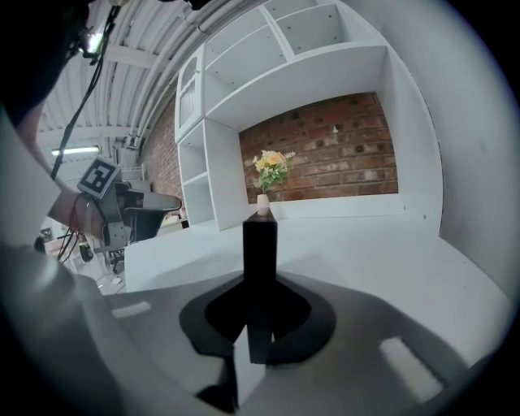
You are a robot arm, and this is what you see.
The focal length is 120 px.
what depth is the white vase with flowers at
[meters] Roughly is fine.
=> 0.41 m
